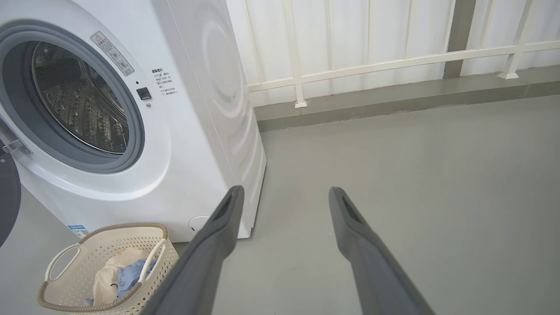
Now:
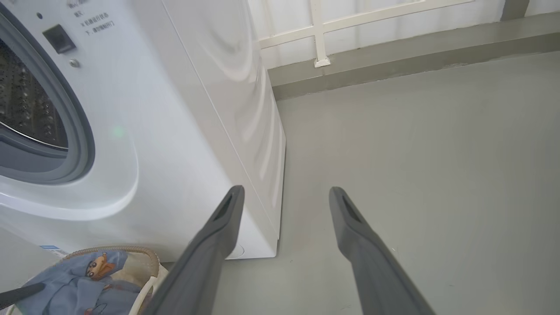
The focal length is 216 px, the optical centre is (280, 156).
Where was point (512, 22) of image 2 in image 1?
[452, 80]
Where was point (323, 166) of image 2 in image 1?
[291, 181]
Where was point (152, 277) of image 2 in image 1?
[160, 241]
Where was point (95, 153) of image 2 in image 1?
[140, 156]
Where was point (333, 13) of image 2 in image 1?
[311, 68]
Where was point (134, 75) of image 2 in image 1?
[180, 114]
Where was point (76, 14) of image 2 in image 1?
[159, 86]
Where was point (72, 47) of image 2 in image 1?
[150, 97]
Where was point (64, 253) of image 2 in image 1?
[86, 232]
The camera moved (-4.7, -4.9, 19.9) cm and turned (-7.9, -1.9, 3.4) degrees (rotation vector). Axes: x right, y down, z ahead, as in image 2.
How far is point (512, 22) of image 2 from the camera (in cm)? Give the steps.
Match in image 1: (452, 80)
Lens distortion: too large to triangulate
Depth by eye ≈ 79.4 cm
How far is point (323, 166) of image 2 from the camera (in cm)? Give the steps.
Match in image 1: (291, 181)
Lens distortion: small
Corrected for the turn = (291, 181) rotated by (7.9, 1.9, -3.4) degrees = (299, 150)
Parallax in x = 299 - 323 = -24 px
Pixels from centre = 299 - 280 = 19 px
Depth = (focal length · move right - pixels from centre · move ahead) / parallax = (216 · (-4.7) - 19 · 19.9) / (-24) = (-1015.2 - 378.1) / (-24) = -1393.3 / (-24) = 58.1 cm
